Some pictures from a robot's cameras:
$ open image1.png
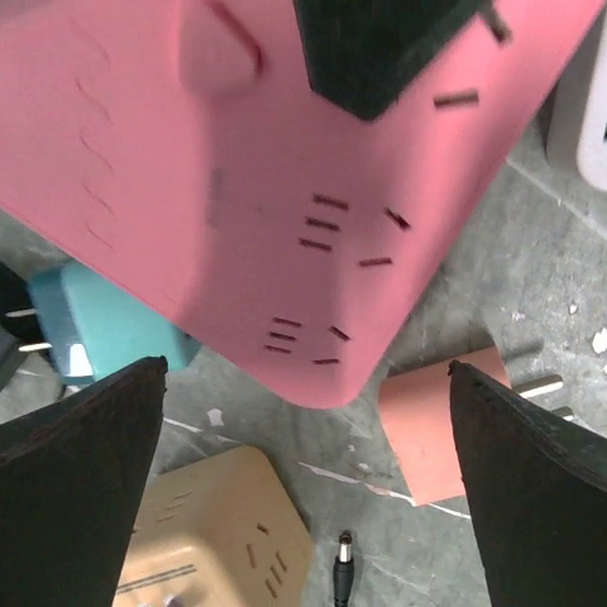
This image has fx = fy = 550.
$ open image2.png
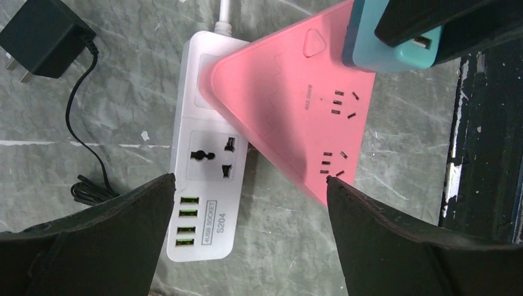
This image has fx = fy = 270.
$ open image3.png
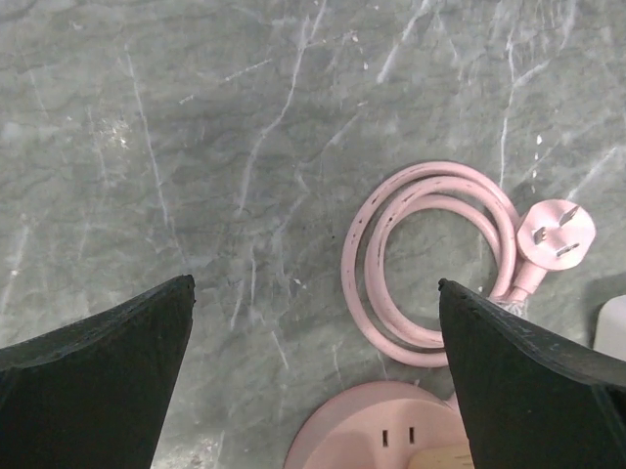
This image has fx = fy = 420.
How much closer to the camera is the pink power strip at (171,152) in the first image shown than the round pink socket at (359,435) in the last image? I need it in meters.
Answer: 0.079 metres.
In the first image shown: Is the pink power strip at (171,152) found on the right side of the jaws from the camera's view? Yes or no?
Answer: No.
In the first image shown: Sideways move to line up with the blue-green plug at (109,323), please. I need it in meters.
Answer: Left by 0.064 metres.
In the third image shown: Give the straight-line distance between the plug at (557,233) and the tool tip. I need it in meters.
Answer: Roughly 0.135 metres.
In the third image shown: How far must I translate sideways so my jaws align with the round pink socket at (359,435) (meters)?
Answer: Right by 0.018 metres.
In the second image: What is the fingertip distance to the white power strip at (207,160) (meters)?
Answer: Roughly 0.047 metres.
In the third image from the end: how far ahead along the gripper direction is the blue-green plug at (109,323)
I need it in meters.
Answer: Roughly 0.024 metres.
